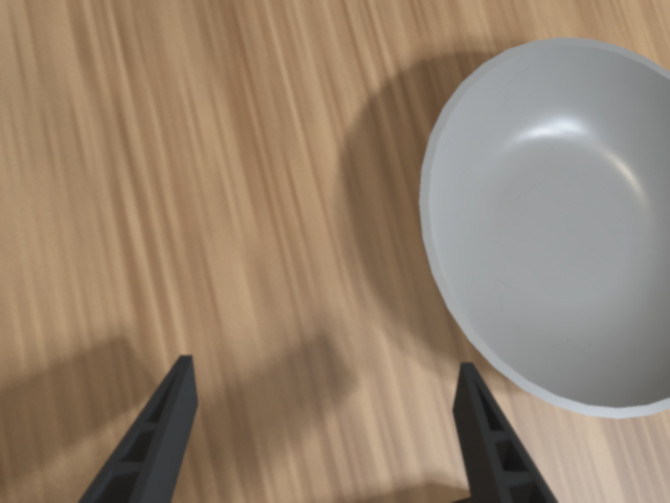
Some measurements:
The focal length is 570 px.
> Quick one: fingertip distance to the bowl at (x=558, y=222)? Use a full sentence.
The distance separating the bowl from the fingertips is 10.8 cm.
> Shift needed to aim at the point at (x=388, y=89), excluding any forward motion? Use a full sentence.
Before approaching the point at (x=388, y=89), the arm must first move 2.1 cm right and 5.7 cm up.
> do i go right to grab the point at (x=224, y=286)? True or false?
false
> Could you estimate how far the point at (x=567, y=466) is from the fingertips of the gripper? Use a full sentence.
The point at (x=567, y=466) lies roughly 9.8 cm from the fingertips.
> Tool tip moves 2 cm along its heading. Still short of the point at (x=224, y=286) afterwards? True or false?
true
